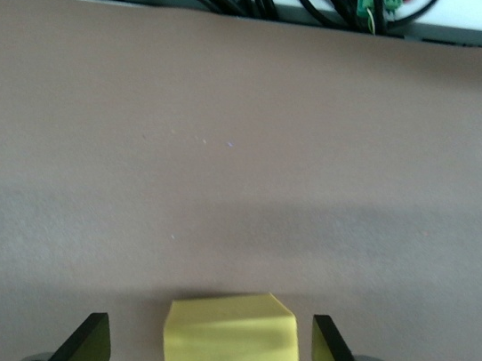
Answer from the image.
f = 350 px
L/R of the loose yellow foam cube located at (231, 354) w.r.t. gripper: right
